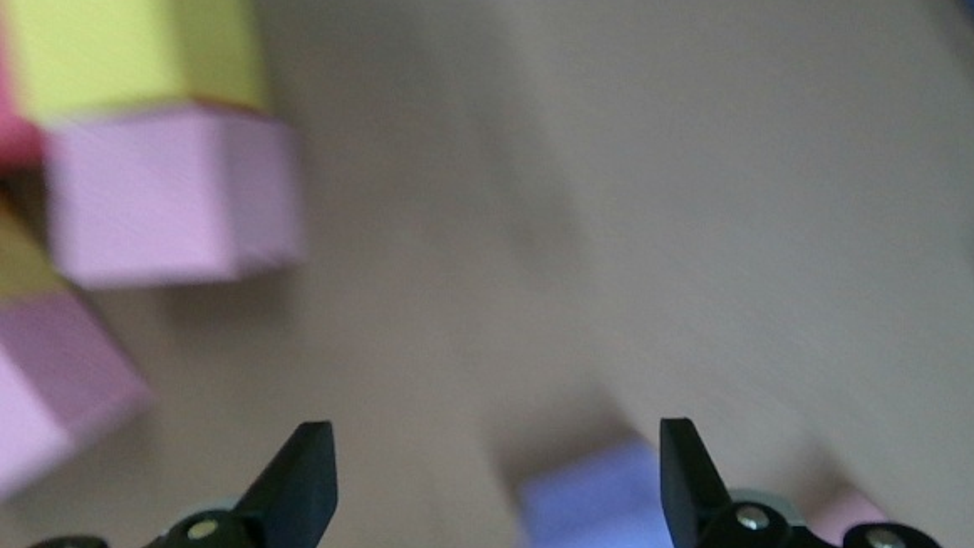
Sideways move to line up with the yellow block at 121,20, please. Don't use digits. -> Left: fourteen centimetres.
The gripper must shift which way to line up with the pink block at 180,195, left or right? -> Left.
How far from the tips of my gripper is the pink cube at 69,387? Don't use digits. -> Twenty-one centimetres.
